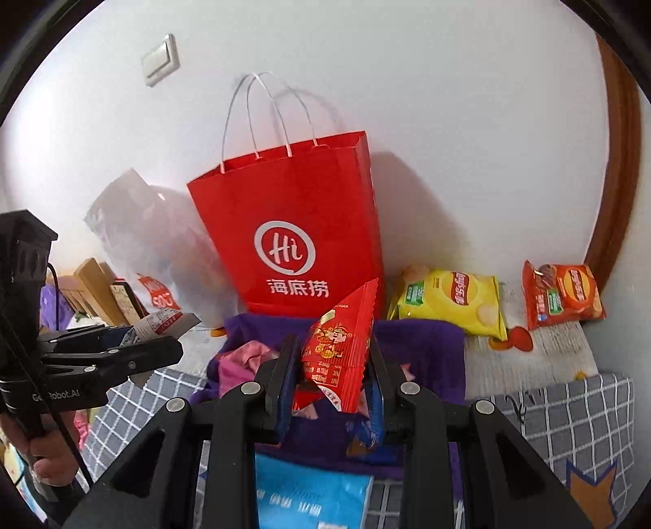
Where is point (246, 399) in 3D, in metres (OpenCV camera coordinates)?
(-0.027, 0.039, 0.071)

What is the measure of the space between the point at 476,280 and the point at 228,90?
1.606 ft

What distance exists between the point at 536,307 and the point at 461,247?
16.9 cm

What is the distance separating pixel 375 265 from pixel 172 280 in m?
0.308

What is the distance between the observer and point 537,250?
34.3cm

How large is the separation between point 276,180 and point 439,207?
0.805 feet

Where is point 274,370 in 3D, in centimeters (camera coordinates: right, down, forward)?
(-2.1, 3.5, 8.8)

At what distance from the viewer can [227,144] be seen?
34.1 centimetres

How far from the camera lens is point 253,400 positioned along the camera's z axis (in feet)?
0.235

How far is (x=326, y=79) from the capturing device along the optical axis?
0.856ft

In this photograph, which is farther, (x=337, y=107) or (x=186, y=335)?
(x=186, y=335)

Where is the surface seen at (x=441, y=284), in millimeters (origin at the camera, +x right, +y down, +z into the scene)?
(172, 12, 364)

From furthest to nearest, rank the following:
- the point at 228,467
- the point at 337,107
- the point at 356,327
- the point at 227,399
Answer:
the point at 337,107, the point at 356,327, the point at 227,399, the point at 228,467

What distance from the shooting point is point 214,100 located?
29.1 cm

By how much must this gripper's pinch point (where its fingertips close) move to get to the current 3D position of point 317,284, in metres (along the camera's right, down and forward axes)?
(-0.019, -0.027, 0.211)

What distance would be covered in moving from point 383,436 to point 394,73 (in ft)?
1.200

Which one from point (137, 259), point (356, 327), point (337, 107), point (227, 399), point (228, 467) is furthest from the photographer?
point (137, 259)

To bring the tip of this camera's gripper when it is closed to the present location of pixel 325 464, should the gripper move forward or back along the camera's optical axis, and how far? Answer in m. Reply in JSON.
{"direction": "forward", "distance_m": 0.077}

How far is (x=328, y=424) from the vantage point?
0.268m

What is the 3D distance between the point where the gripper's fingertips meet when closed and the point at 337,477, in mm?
152

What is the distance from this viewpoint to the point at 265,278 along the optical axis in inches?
14.24

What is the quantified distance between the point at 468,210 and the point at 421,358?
9.26 inches

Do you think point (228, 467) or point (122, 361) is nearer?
point (228, 467)

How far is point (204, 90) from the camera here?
0.279 metres

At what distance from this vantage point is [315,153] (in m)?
0.226

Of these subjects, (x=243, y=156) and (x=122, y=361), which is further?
(x=243, y=156)

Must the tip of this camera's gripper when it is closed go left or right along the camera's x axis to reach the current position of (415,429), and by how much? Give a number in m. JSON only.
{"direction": "right", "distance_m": 0.023}
